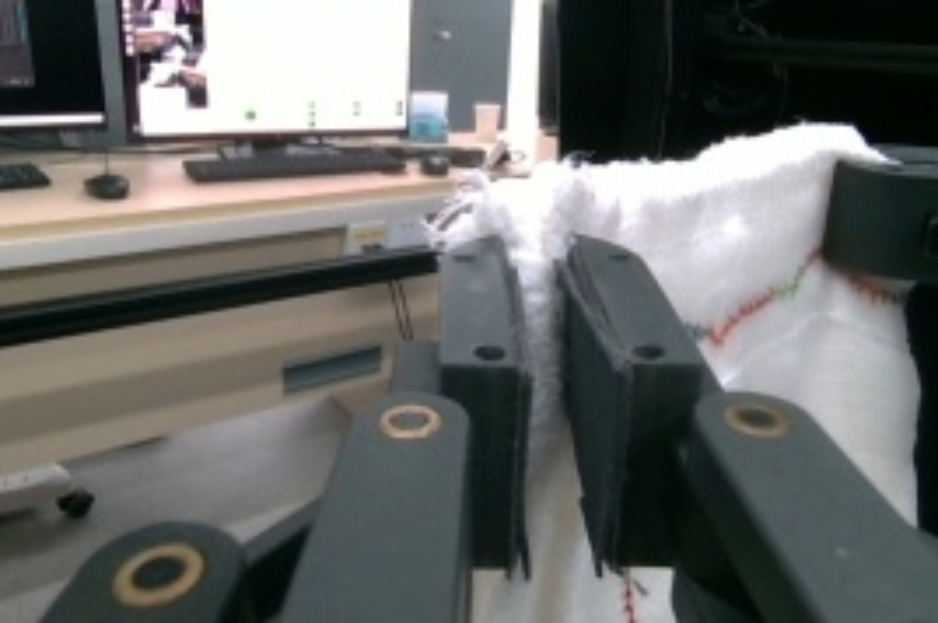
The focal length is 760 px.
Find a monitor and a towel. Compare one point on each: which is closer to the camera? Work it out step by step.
Monitor: pixel (260, 43), depth ≈ 155.5 cm
Towel: pixel (792, 320), depth ≈ 17.1 cm
Compare the depths: 17.1 < 155.5
Answer: towel
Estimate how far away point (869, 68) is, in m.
1.086
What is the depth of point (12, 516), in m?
1.597
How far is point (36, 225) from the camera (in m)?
1.122
